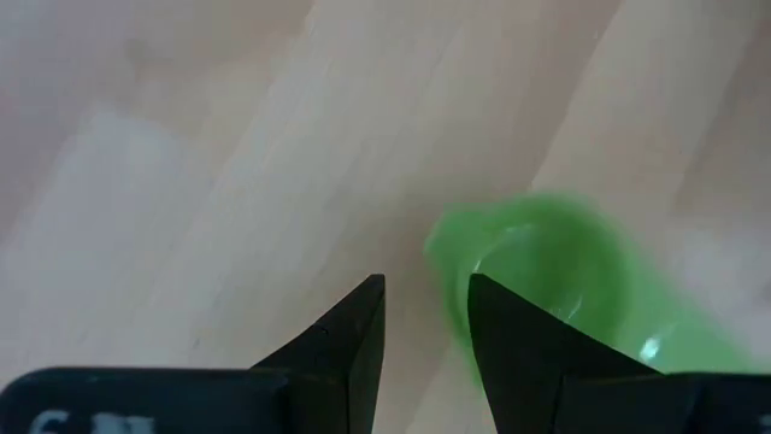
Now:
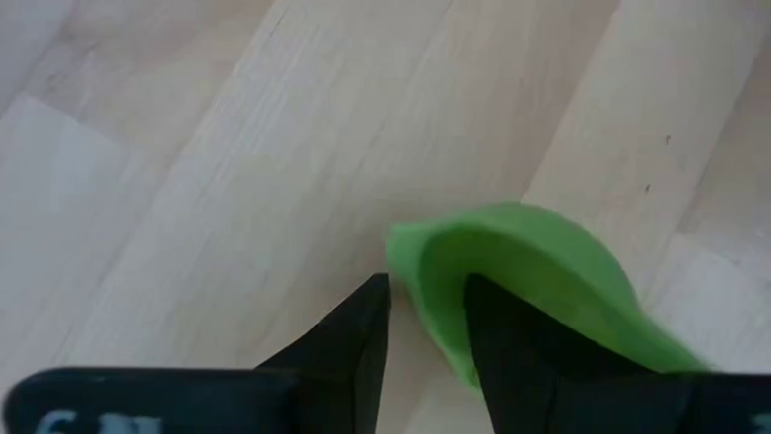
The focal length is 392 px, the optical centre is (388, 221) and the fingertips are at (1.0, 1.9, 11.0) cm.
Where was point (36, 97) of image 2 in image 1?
[106, 101]
